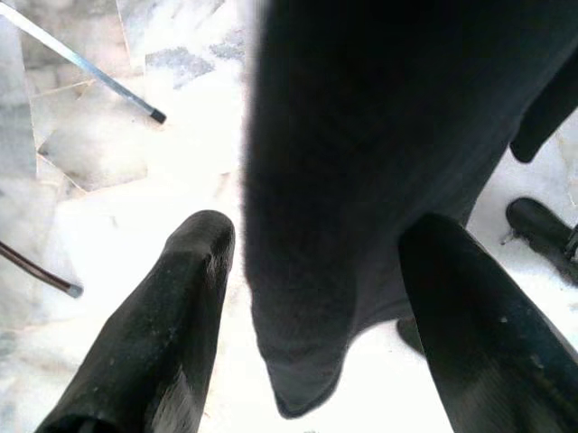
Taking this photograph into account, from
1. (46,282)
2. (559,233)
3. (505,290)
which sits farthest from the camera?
(46,282)

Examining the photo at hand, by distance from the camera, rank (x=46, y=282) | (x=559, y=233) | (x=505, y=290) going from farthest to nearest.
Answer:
(x=46, y=282) → (x=559, y=233) → (x=505, y=290)

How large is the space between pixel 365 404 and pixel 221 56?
78.6cm

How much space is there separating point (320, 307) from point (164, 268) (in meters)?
0.037

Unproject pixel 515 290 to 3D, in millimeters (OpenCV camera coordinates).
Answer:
(42, 13, 66)

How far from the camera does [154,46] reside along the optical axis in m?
0.877

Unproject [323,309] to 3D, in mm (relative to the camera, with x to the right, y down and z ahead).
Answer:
(8, 21, 87)

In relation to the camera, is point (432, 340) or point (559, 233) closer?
point (432, 340)

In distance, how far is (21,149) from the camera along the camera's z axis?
2.955 feet

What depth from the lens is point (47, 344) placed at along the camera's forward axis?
790 millimetres

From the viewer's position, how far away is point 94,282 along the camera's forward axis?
2.596 feet

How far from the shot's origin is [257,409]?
67.2 centimetres

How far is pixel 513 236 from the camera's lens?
0.640 m

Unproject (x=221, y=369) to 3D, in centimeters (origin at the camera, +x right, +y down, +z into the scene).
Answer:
(-12.9, 28.8, 70.0)

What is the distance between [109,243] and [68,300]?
0.516 feet

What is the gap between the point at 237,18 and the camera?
844 mm

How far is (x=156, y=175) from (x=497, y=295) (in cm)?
82.0

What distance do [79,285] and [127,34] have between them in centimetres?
62.4

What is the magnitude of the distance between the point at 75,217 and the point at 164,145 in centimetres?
26.7

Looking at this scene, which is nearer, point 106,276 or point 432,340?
point 432,340

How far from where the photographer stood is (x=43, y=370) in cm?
78.1

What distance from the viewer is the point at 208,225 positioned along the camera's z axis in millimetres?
86

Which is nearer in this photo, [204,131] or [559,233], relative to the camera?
[559,233]
